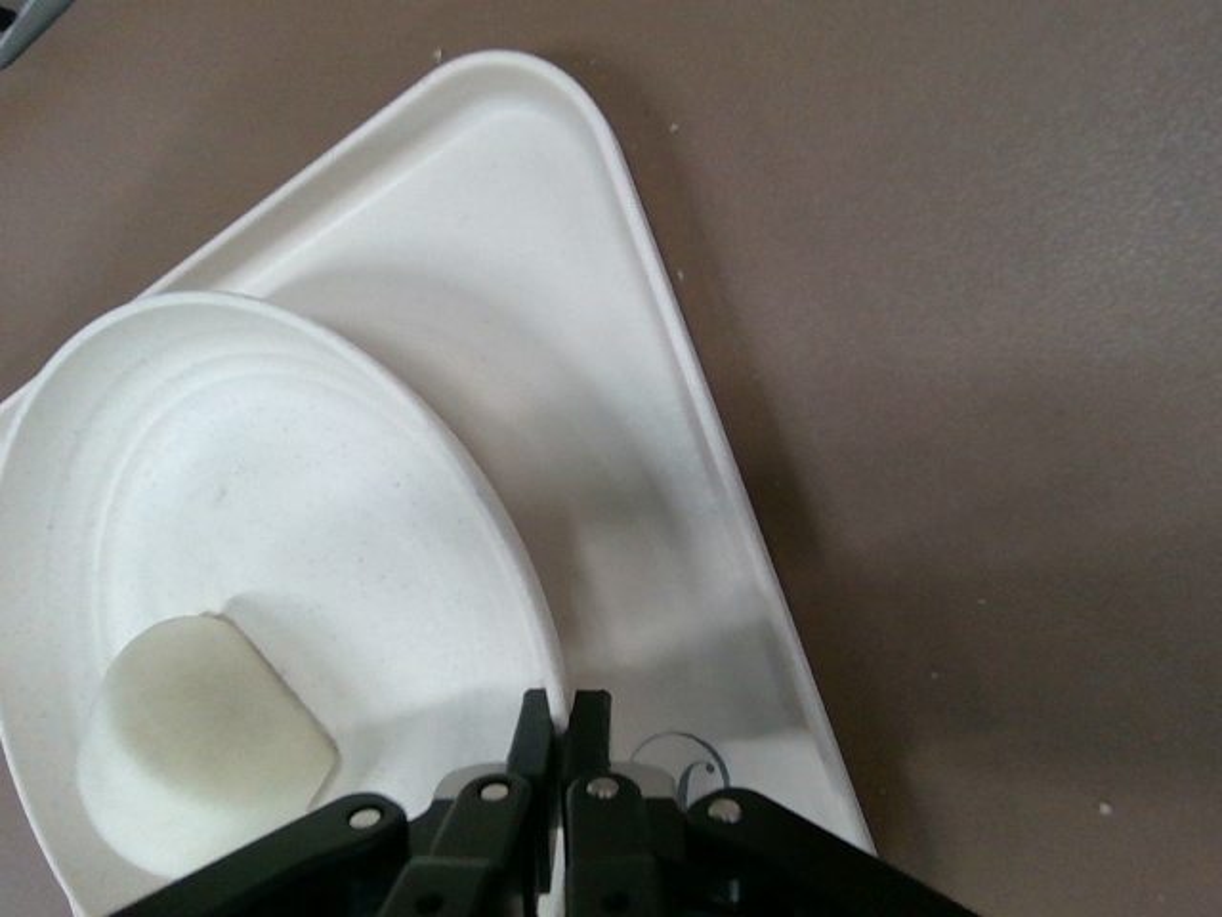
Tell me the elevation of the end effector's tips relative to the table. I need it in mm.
The tips are 20 millimetres up.

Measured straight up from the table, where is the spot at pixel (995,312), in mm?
It's 0 millimetres up.

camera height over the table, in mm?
It's 155 millimetres up.

